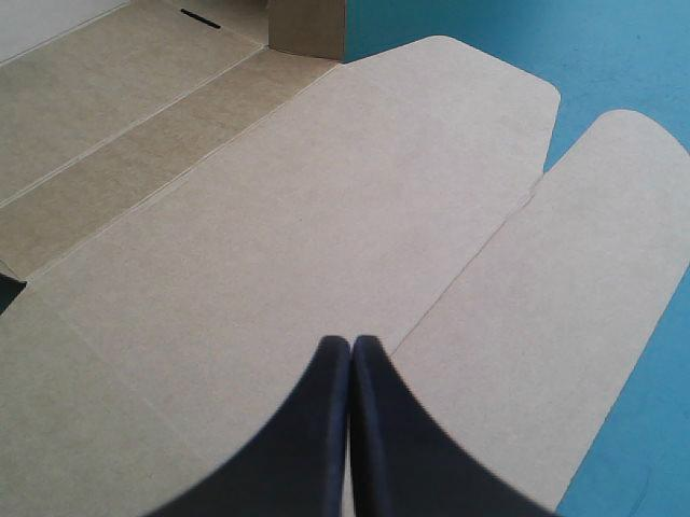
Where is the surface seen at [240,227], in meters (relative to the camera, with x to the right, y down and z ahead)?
(-0.066, -0.004, 0.342)

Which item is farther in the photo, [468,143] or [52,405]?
[468,143]

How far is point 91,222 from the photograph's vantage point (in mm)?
349

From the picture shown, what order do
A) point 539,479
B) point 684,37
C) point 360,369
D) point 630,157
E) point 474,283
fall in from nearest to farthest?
point 360,369, point 539,479, point 474,283, point 630,157, point 684,37

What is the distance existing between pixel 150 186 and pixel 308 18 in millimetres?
200

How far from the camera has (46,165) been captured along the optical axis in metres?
0.39

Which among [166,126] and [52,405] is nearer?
[52,405]

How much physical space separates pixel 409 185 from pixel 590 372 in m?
0.16

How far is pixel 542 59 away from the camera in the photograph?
455 mm

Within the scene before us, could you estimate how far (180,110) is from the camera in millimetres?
426

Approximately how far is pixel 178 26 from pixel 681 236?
0.46 m

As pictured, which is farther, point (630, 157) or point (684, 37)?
point (684, 37)

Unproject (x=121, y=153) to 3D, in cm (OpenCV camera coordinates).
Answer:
(-16.4, -5.9, 39.4)

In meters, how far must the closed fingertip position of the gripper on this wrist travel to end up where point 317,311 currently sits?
0.18

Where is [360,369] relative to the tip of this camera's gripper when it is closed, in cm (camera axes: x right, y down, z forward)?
(0.2, -0.6, -2.2)

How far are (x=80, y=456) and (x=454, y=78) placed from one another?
0.37m

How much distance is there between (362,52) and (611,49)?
0.21 m

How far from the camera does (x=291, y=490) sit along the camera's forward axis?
2.52 inches

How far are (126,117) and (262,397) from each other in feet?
0.87

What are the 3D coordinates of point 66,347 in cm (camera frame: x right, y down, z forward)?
(-15.0, 6.2, 29.1)

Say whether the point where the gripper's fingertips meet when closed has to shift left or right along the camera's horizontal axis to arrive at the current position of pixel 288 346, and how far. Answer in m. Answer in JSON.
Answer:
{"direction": "left", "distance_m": 0.031}

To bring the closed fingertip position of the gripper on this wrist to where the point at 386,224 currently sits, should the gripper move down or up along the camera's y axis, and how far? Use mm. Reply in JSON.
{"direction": "up", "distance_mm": 38}

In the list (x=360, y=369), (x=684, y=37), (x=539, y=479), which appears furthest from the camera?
(x=684, y=37)

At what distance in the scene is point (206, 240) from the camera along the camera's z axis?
0.34 meters

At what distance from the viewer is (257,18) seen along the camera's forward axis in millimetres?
518

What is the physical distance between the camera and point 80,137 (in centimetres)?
40.8

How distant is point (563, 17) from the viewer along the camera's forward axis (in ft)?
1.63
